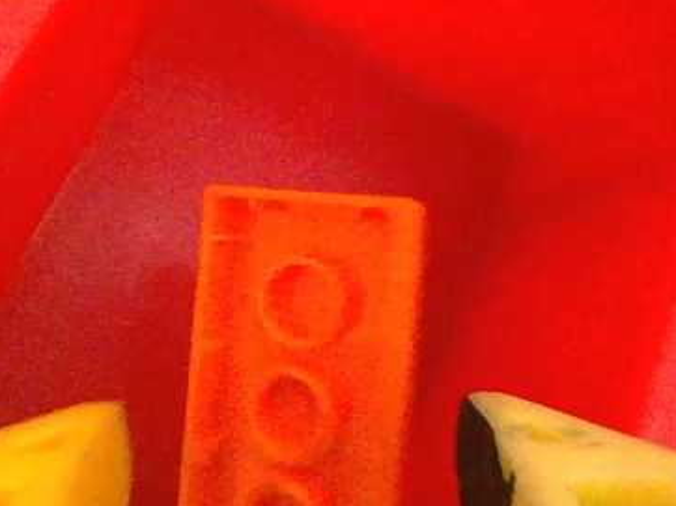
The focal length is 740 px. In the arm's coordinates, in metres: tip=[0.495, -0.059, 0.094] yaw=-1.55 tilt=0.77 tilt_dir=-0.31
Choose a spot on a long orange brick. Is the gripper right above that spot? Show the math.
Long orange brick: pixel (297, 406)
Spot straight below the gripper: (273, 430)
Error right in the image ≈ 0.003 m
Error up in the image ≈ 0.003 m
Image right, in the arm's axes = (cos(yaw), sin(yaw)) = (cos(-1.55), sin(-1.55)) = (0.021, -1.000)
Image up, in the arm's axes = (-sin(yaw), cos(yaw)) = (1.000, 0.021)
Move = error right × image right + error up × image up = 0.003 × (0.021, -1.000) + 0.003 × (1.000, 0.021) = (0.003, -0.003) m
Goal = tip + move = (0.495, -0.059) + (0.003, -0.003) = (0.498, -0.062) m
Distance to move = √(0.003² + (-0.003)²) = 0.004 m
Lined up (within 0.02 m)? 0.004 < 0.02, so yes
